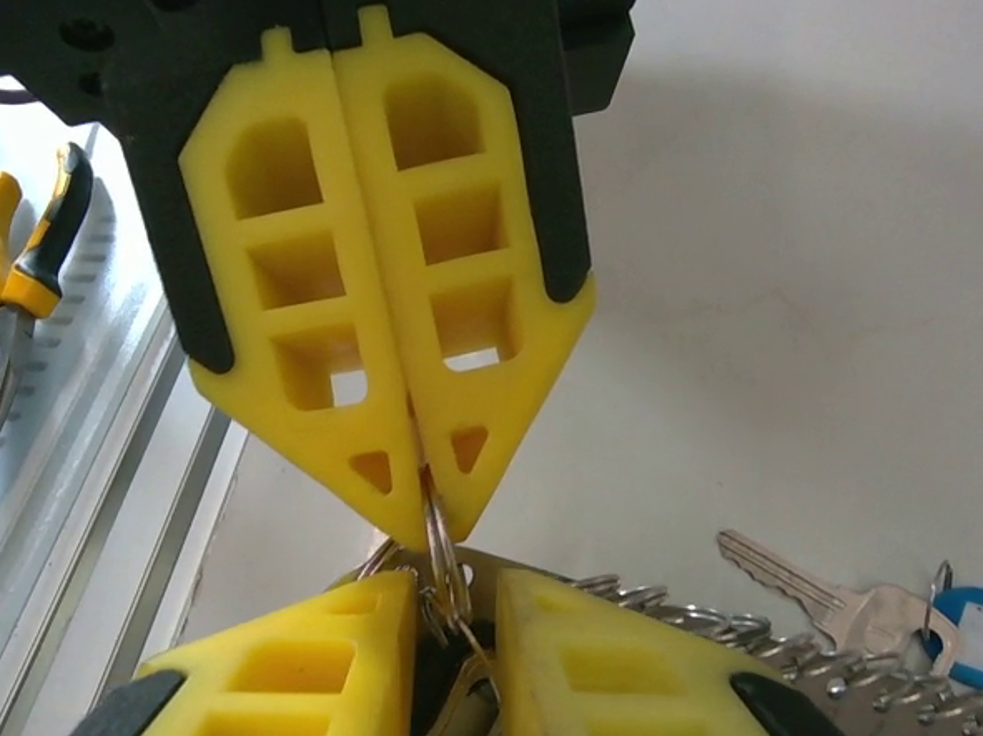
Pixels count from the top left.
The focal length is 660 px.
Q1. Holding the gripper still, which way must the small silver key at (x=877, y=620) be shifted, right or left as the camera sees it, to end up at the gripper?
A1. left

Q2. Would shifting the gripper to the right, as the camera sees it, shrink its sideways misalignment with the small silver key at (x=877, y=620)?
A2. yes

